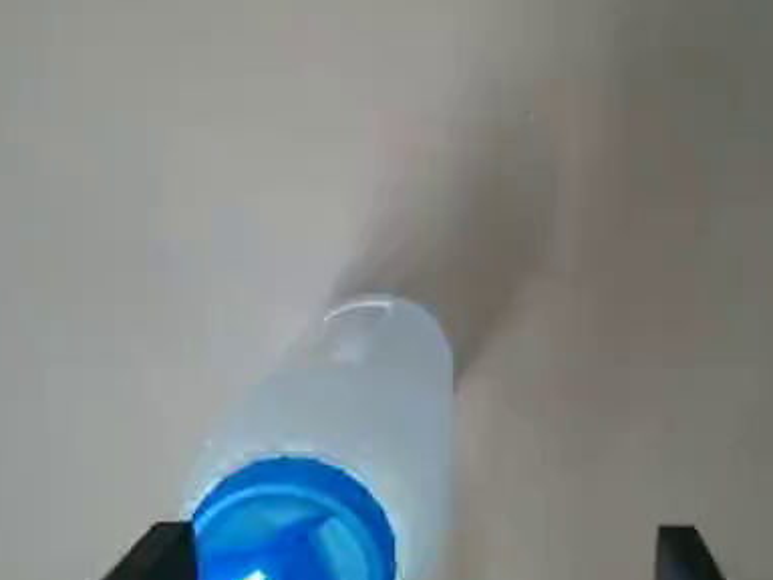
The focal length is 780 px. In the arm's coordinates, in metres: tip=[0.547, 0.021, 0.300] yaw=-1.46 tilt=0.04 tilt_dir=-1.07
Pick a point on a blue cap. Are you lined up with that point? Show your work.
Blue cap: at (296, 562)
Spot straight below the gripper: (450, 312)
Error right in the picture ≈ -0.039 m
Error up in the picture ≈ -0.030 m
Picture right, in the arm's axes = (cos(yaw), sin(yaw)) = (cos(-1.46), sin(-1.46)) = (0.111, -0.994)
Picture up, in the arm's axes = (-sin(yaw), cos(yaw)) = (0.994, 0.111)
Move = error right × picture right + error up × picture up = -0.039 × (0.111, -0.994) + (-0.030) × (0.994, 0.111) = (-0.034, 0.035) m
Target = tip + move = (0.547, 0.021) + (-0.034, 0.035) = (0.513, 0.056) m
Length of the move = √((-0.034)² + 0.035²) = 0.049 m
Lined up (within 0.02 m)? 0.049 ≥ 0.02, so no
